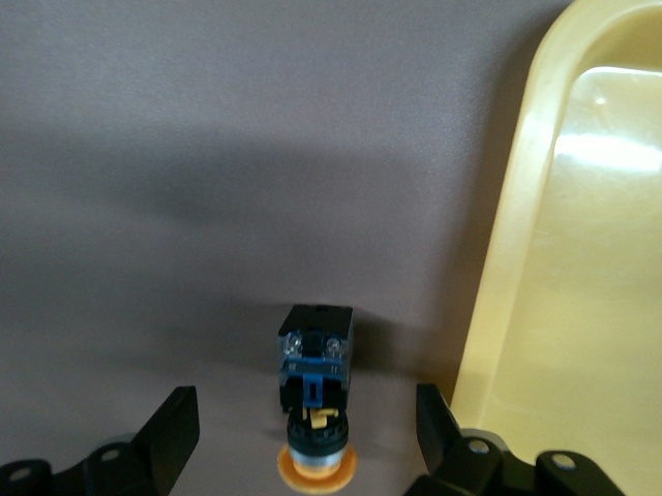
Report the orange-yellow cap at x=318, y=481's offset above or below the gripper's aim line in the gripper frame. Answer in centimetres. Go 4.8 centimetres down.
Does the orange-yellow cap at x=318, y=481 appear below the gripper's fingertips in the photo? Yes.
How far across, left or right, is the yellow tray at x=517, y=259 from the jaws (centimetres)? It comes to 7.9 centimetres to the right.
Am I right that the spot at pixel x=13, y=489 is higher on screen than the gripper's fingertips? No.
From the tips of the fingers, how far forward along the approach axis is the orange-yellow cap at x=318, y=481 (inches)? Something like 0.5 inches.
